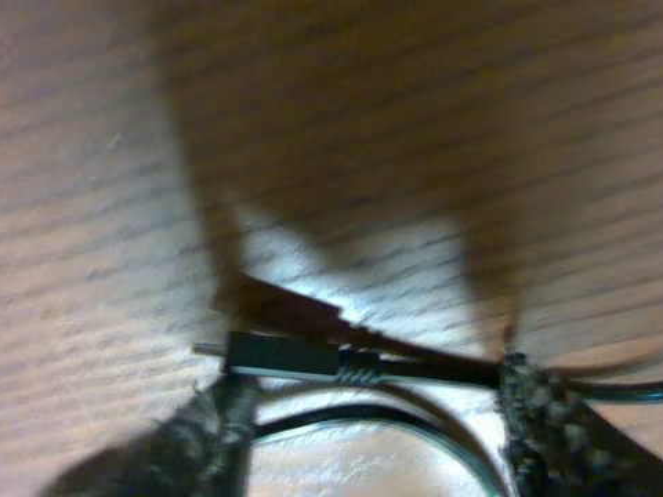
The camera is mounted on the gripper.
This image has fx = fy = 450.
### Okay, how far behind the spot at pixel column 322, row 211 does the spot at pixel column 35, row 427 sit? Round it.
roughly 3 centimetres

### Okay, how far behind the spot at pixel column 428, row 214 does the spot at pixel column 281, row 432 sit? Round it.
roughly 3 centimetres

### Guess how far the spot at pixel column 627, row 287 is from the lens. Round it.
roughly 8 centimetres

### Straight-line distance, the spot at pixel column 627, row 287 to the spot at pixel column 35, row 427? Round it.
roughly 13 centimetres

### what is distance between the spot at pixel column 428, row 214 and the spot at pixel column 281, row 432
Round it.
roughly 6 centimetres

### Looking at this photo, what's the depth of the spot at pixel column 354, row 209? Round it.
roughly 8 centimetres

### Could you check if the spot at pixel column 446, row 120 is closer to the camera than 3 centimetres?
no

